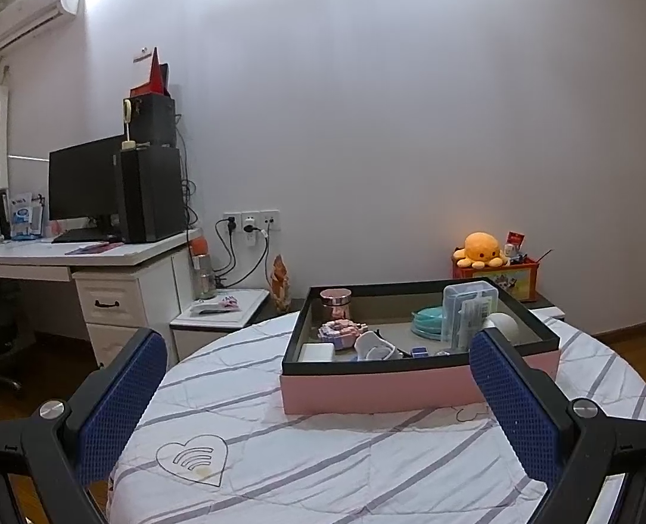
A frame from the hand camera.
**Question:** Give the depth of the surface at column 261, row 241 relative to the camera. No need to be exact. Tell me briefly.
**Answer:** 157 cm or so.

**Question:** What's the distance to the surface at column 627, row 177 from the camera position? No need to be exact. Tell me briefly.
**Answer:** 133 cm from the camera.

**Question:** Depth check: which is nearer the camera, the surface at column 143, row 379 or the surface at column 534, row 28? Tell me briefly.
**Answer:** Looks like the surface at column 143, row 379.

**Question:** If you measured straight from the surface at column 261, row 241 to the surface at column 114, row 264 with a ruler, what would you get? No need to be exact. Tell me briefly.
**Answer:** ~66 cm

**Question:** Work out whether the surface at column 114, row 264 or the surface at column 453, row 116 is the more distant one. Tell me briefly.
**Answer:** Probably the surface at column 453, row 116.

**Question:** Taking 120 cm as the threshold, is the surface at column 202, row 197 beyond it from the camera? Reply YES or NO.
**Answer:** YES

